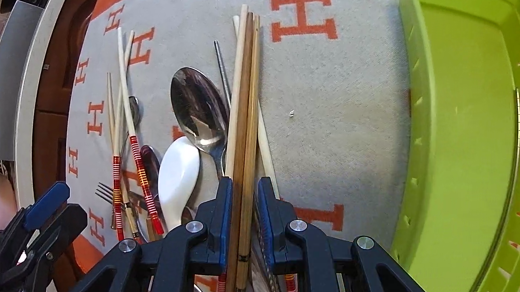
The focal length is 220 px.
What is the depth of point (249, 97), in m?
0.140
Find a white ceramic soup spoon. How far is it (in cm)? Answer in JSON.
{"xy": [177, 175], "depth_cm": 15.4}
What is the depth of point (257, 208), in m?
0.137
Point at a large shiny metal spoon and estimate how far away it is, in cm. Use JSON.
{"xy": [199, 106], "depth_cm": 14.5}
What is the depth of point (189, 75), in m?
0.145
